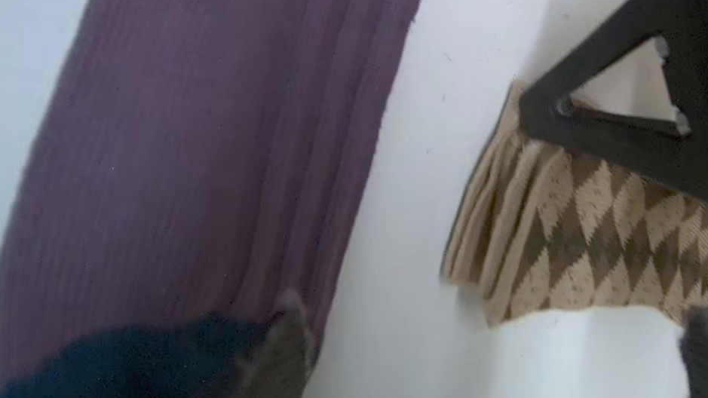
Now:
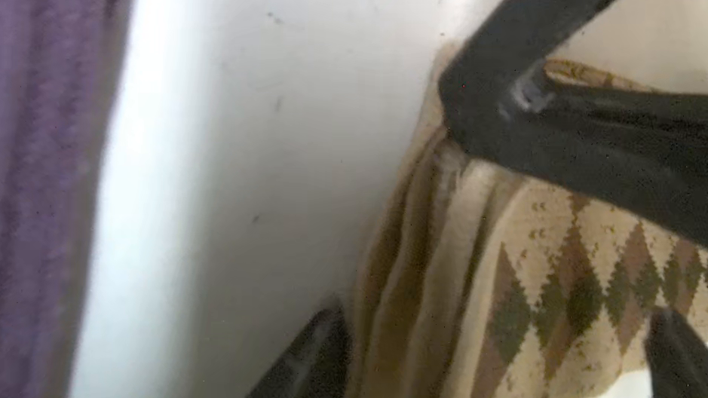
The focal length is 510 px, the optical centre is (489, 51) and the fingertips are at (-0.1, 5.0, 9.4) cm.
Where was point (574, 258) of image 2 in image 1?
[571, 217]
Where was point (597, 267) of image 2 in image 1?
[584, 226]
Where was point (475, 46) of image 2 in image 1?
[536, 86]
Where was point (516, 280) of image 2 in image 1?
[539, 219]
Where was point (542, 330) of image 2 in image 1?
[550, 253]
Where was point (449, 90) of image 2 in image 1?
[523, 104]
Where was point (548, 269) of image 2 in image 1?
[556, 218]
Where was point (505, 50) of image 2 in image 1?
[551, 89]
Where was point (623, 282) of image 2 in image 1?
[599, 241]
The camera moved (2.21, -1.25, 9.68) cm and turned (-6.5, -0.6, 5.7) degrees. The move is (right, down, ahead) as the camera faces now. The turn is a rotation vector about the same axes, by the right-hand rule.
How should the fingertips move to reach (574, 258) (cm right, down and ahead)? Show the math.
Match in image 1: (571, 217)
Lens distortion: small
Without the rotation = (571, 217) rotated by (6.5, 0.6, -5.7) degrees = (587, 147)
Parallax in y = 147 - 258 = -111 px
Pixels from centre = 147 - 51 = 96 px
Depth = (focal length * move down - pixels from centre * move ahead) / parallax = (510 * (-1.25) - 96 * 9.68) / (-111) = (-637.5 - 929.28) / (-111) = -1566.78 / (-111) = 14.1 cm
Right of the camera ~ 2.4 cm
Down from the camera ~ 5.4 cm
Offset = (right, down, depth) - fingertips = (2.4, 5.4, 14.1) - (-0.1, 5.0, 9.4) = (2.5, 0.4, 4.7) cm
Between the fingers? no
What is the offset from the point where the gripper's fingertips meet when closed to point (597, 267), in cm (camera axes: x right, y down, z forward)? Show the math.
Match in image 1: (584, 226)
Lens distortion: small
Without the rotation = (584, 226) rotated by (6.5, 0.6, -5.7) degrees = (600, 154)
Parallax in y = 154 - 267 = -113 px
Pixels from centre = 154 - 51 = 103 px
Depth = (focal length * move down - pixels from centre * move ahead) / parallax = (510 * (-1.25) - 103 * 9.68) / (-113) = (-637.5 - 997.04) / (-113) = -1634.54 / (-113) = 14.5 cm
Right of the camera ~ 3.1 cm
Down from the camera ~ 5.7 cm
Offset = (right, down, depth) - fingertips = (3.1, 5.7, 14.5) - (-0.1, 5.0, 9.4) = (3.2, 0.7, 5.1) cm
Between the fingers? no
